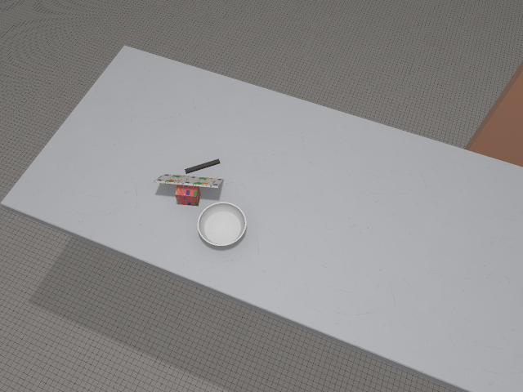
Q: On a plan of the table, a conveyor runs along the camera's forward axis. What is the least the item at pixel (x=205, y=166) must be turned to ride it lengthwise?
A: 69 degrees
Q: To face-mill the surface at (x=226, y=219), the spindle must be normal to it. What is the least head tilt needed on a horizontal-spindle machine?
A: 90 degrees
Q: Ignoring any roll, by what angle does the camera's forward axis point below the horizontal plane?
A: 60 degrees
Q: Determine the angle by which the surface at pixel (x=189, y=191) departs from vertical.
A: 88 degrees
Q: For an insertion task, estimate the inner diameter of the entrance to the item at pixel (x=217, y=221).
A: 9.6 centimeters
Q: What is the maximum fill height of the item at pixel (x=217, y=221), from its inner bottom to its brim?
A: 2.0 centimeters
